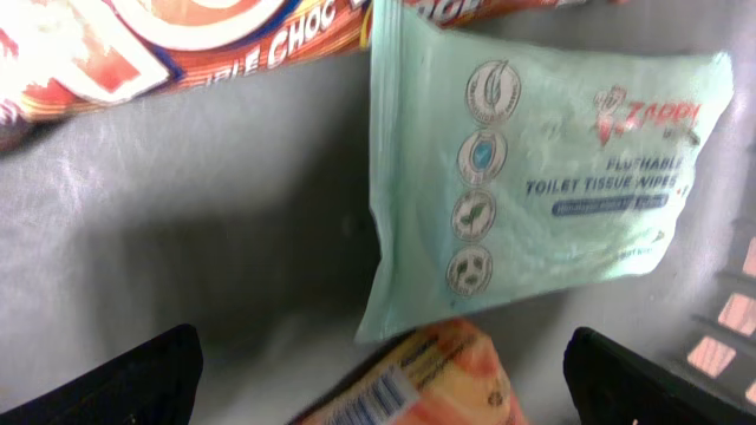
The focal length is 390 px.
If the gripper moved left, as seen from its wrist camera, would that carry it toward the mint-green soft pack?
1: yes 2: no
2
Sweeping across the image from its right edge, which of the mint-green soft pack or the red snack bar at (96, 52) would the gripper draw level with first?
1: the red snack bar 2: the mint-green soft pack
2
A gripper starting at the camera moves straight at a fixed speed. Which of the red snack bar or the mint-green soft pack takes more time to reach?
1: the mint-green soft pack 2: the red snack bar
1
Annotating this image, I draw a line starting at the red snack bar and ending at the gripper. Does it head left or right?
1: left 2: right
2
